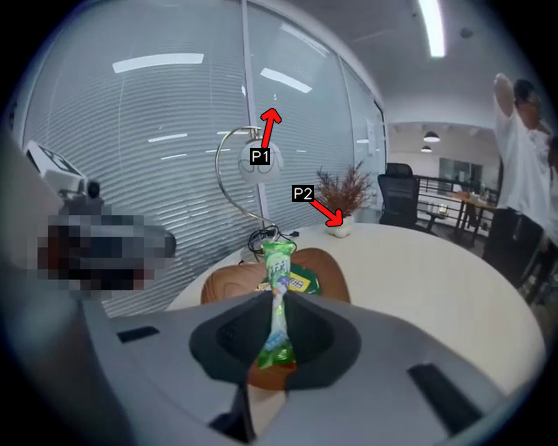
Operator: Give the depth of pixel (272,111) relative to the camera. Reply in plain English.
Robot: The estimated depth of pixel (272,111) from the camera is 0.532 m.
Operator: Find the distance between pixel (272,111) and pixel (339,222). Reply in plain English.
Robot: The segment joining pixel (272,111) and pixel (339,222) has a length of 0.612 m.
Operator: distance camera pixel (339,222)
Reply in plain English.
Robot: The z-distance from the camera to pixel (339,222) is 0.464 m.
